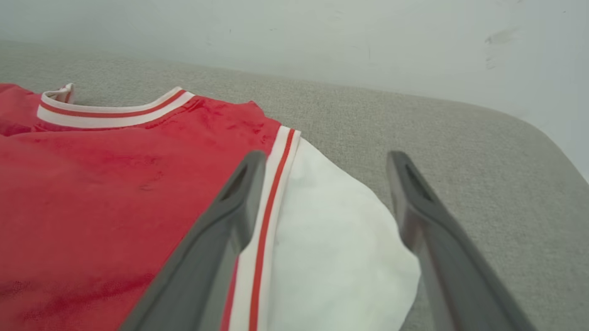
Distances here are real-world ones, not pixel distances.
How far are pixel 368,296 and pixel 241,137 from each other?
Best guess: 13 centimeters.

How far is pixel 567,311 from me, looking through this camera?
Depth: 18 centimeters.

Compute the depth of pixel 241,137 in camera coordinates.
Looks like 23 centimeters.

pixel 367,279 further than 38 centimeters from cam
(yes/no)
No

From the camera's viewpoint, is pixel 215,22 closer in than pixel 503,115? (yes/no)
No

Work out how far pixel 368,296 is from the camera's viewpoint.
18 centimeters, roughly.

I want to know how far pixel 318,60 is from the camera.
52 centimeters.

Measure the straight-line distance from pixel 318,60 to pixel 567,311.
About 46 centimeters.

